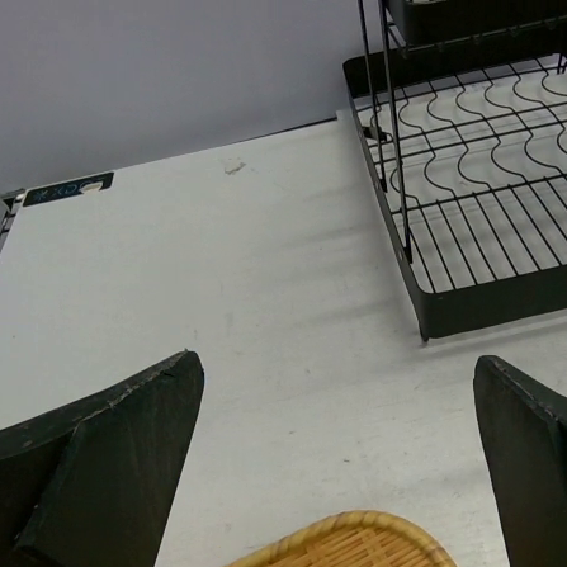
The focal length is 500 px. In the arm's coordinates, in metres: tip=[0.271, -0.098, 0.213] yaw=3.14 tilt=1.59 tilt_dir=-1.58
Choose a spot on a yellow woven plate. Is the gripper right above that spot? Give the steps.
Yellow woven plate: pixel (358, 558)
Where the gripper would land: (380, 543)
Gap right in the picture ≈ -0.013 m
Gap up in the picture ≈ -0.007 m
Picture right, in the arm's axes = (cos(yaw), sin(yaw)) = (cos(3.14), sin(3.14)) = (-1.000, 0.002)
Picture up, in the arm's axes = (-sin(yaw), cos(yaw)) = (-0.002, -1.000)
Move = gap right · picture right + gap up · picture up = -0.013 · (-1.000, 0.002) + (-0.007) · (-0.002, -1.000) = (0.013, 0.007) m
New position = tip + move = (0.271, -0.098) + (0.013, 0.007) = (0.284, -0.091) m
Distance to move = √(0.013² + 0.007²) = 0.015 m
Lined up (within 0.02 m)? 0.015 < 0.02, so yes
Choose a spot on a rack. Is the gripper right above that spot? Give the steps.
Rack: pixel (544, 180)
Where the gripper would land: (380, 543)
Gap right in the picture ≈ 0.168 m
Gap up in the picture ≈ 0.320 m
Picture right, in the arm's axes = (cos(yaw), sin(yaw)) = (cos(3.14), sin(3.14)) = (-1.000, 0.002)
Picture up, in the arm's axes = (-sin(yaw), cos(yaw)) = (-0.002, -1.000)
Move = gap right · picture right + gap up · picture up = 0.168 · (-1.000, 0.002) + 0.320 · (-0.002, -1.000) = (-0.169, -0.320) m
New position = tip + move = (0.271, -0.098) + (-0.169, -0.320) = (0.102, -0.418) m
Distance to move = √((-0.169)² + (-0.320)²) = 0.362 m
Lined up (within 0.02 m)? 0.362 ≥ 0.02, so no
